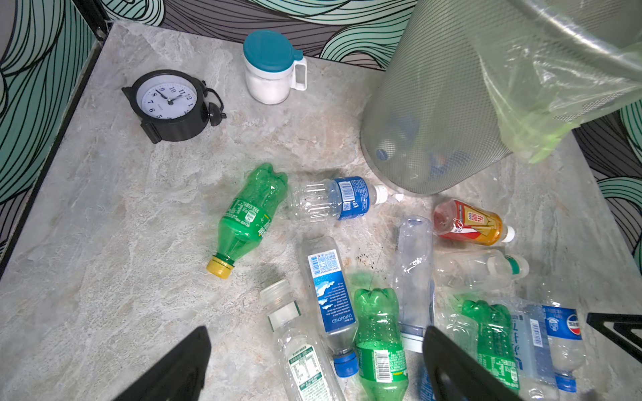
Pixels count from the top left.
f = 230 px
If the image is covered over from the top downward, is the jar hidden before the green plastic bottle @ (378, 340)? yes
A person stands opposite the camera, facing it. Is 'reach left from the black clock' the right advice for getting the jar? yes
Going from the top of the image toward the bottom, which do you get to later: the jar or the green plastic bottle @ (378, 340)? the green plastic bottle
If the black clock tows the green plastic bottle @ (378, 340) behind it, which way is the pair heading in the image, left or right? left
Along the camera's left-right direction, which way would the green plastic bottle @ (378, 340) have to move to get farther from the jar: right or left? right
